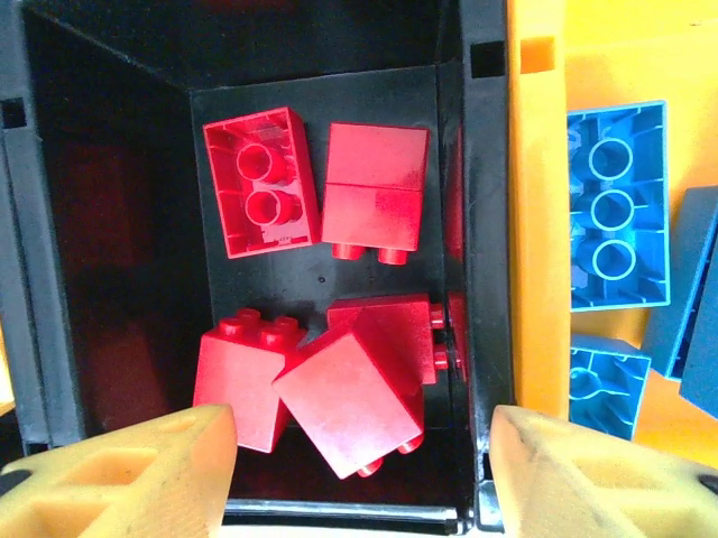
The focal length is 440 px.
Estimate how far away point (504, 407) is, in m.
0.089
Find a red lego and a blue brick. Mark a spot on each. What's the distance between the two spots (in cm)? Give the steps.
Red lego: pixel (258, 151), depth ≈ 15.7 cm
Blue brick: pixel (671, 324), depth ≈ 14.8 cm
Difference in the image plane ≈ 15.4 cm
Depth difference = 15.7 − 14.8 = 0.9 cm
Distance = √(difference in the image plane² + depth difference²) = √(15.4² + 0.9²) = 15.4 cm
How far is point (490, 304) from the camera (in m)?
0.097
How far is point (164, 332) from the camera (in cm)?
15.5
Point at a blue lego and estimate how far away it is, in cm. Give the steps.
Location: (617, 142)
Opposite edges: (616, 107), (621, 307)
Apparent span = √((621 − 616)² + (307 − 107)²) = 200 px
Actual span ≈ 6.4 cm
Distance = focal length × actual span / apparent span = 440 × 6.4 / 200 = 14.1 cm
